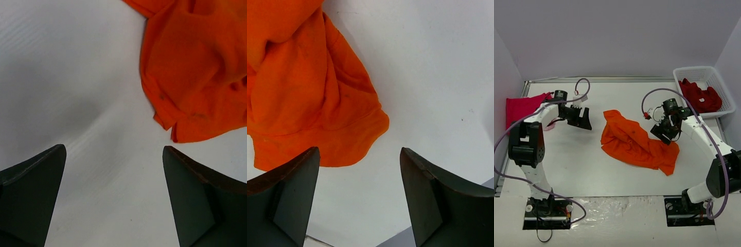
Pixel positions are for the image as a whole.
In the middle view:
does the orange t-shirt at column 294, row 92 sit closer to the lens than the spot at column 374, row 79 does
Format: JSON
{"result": true}

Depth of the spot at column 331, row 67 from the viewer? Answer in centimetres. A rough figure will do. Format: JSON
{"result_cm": 18}

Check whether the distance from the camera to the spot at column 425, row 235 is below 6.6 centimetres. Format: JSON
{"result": false}

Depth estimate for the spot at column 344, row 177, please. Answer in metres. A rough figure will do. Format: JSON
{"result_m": 0.31}

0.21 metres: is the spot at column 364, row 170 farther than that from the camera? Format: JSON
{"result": true}

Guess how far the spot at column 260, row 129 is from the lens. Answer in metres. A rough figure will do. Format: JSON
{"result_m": 0.20}

